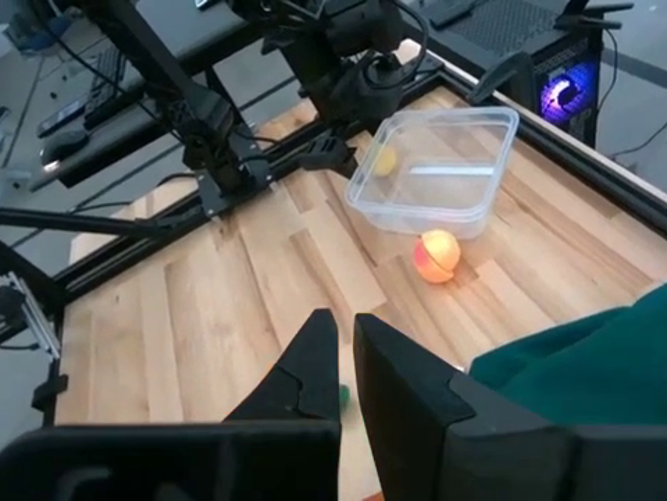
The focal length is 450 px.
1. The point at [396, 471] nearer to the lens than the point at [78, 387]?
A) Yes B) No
A
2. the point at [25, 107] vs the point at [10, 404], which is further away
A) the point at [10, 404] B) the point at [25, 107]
B
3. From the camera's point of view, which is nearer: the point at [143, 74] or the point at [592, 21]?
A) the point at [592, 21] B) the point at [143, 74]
B
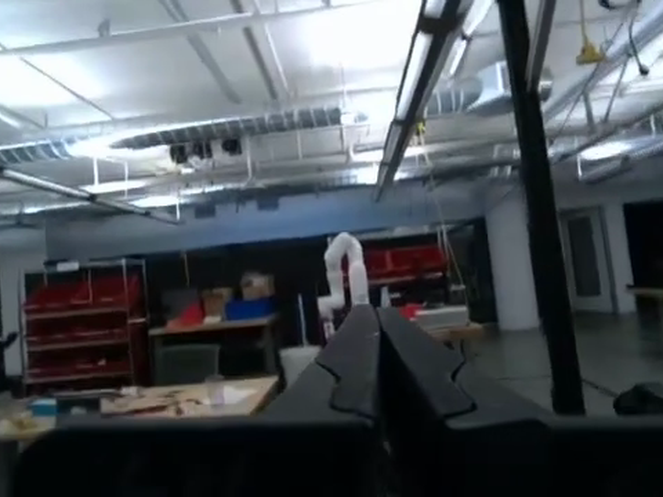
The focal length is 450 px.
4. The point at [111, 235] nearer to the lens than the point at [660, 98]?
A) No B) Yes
A
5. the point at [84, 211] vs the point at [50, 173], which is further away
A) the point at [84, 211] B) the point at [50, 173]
A
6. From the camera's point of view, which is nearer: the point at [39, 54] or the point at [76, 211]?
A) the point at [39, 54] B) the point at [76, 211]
A
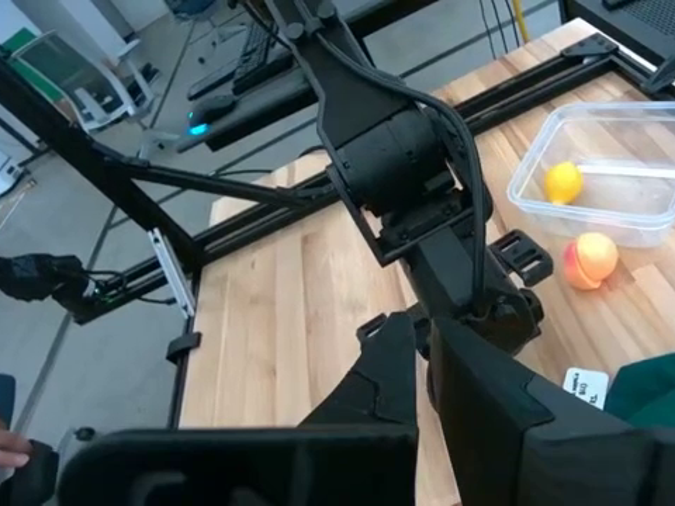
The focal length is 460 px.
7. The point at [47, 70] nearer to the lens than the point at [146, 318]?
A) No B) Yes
A
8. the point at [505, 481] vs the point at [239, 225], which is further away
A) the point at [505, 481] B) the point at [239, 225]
B
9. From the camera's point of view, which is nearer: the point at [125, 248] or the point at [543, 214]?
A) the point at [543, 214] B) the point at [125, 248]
A
